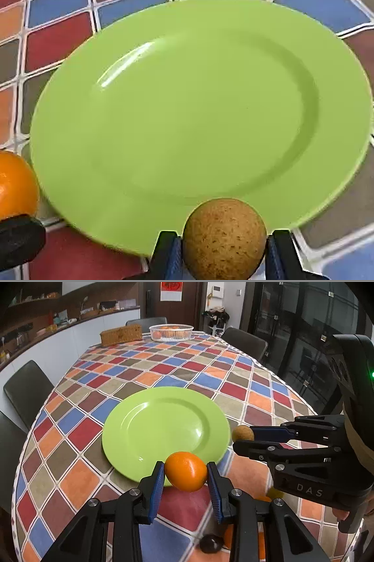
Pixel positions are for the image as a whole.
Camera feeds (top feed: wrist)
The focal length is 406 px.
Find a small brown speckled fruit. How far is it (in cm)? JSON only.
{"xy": [225, 243], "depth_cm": 11.2}
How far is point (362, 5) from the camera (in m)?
0.33
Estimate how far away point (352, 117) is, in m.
0.23
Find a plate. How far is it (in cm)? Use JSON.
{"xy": [205, 102], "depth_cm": 26.6}
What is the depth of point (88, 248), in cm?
20.9
